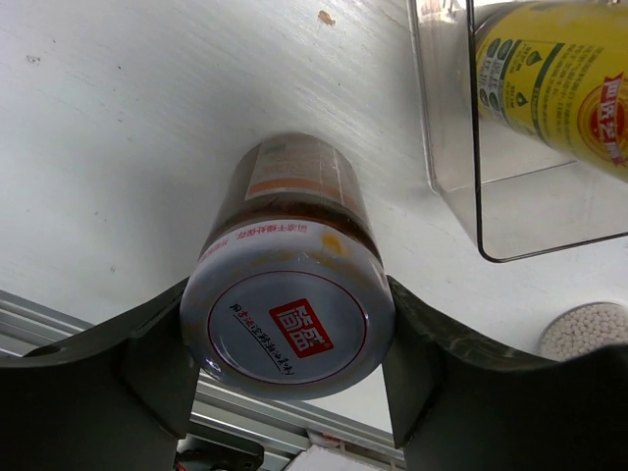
If I'm looking through this camera, how far away is the spot at (148, 182)? (Unit: centimetres) A rough figure will do.
=> roughly 18 cm
If I'm looking through this camera, how far away is the squat brown jar at pixel (297, 191)? (Unit: centimetres) A rough figure will do.
=> roughly 11 cm
What's the distance from my viewpoint to the spot at (30, 97)? (Unit: centimetres) A rough figure will do.
=> roughly 16 cm
Please tell me whether the spot at (532, 44) or the spot at (318, 112) is farther from the camera.
=> the spot at (318, 112)
need distance the spot at (318, 112) to the squat brown jar at pixel (297, 191)
(Unit: centimetres) A rough figure will do.
=> roughly 7 cm
Report the depth value at the spot at (47, 48). (Unit: centimetres) A rough figure will do.
=> roughly 15 cm
How far is the spot at (459, 139) from where the picture was taken? (Unit: centimetres) A rough figure will do.
=> roughly 18 cm
Tell me the distance between the camera and the spot at (446, 129). (Unit: centimetres) A rough figure will do.
=> roughly 17 cm
